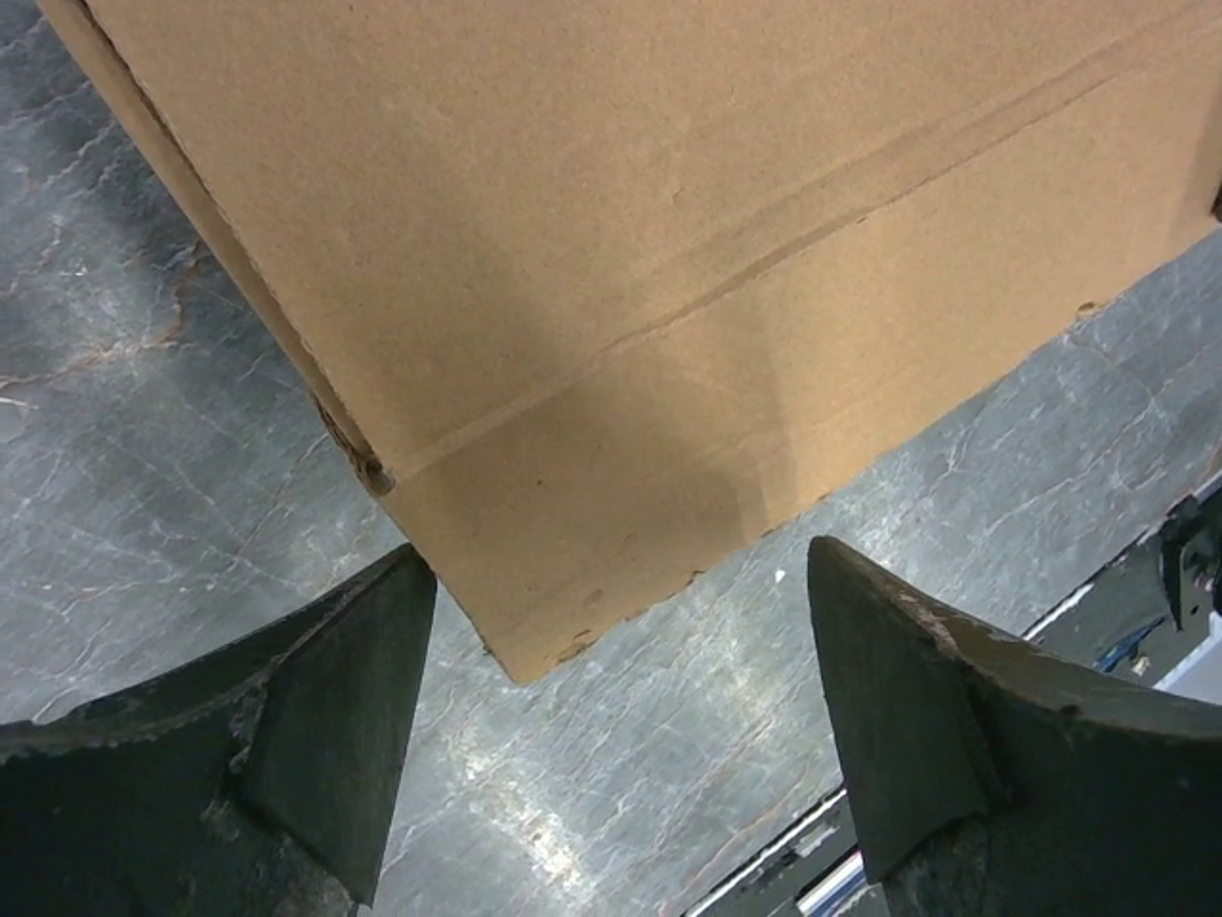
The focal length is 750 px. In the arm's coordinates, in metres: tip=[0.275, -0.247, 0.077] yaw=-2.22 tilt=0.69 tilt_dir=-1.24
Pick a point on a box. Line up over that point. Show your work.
Box: at (650, 230)
Where the gripper would land: (611, 553)
Error right in the image ≈ 0.006 m
Error up in the image ≈ 0.062 m
Image right, in the arm's axes = (cos(yaw), sin(yaw)) = (cos(-2.22), sin(-2.22)) = (-0.605, -0.797)
Image up, in the arm's axes = (-sin(yaw), cos(yaw)) = (0.797, -0.605)
Move = error right × image right + error up × image up = 0.006 × (-0.605, -0.797) + 0.062 × (0.797, -0.605) = (0.046, -0.042) m
Target = tip + move = (0.275, -0.247) + (0.046, -0.042) = (0.321, -0.289) m
Distance to move = √(0.046² + (-0.042)²) = 0.062 m
Lined up to begin with (within 0.02 m)? 0.062 ≥ 0.02, so no
